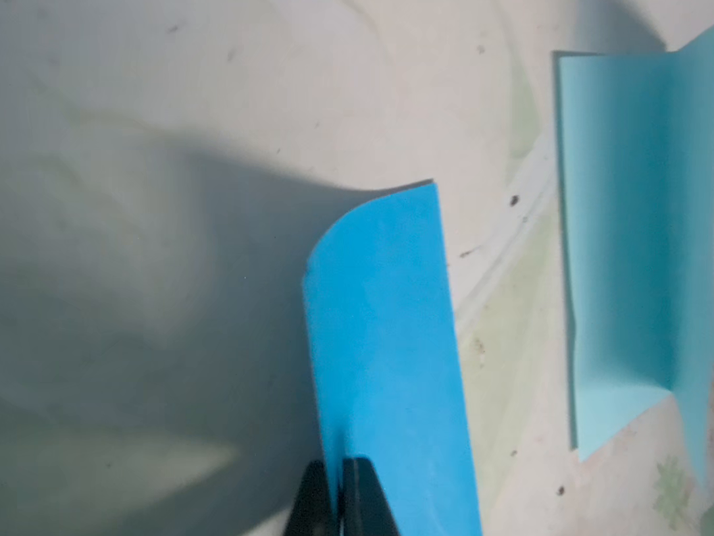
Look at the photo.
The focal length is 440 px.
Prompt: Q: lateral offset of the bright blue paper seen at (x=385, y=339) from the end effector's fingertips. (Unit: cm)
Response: 1.0 cm right

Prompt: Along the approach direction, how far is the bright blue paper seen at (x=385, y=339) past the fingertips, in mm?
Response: 15 mm

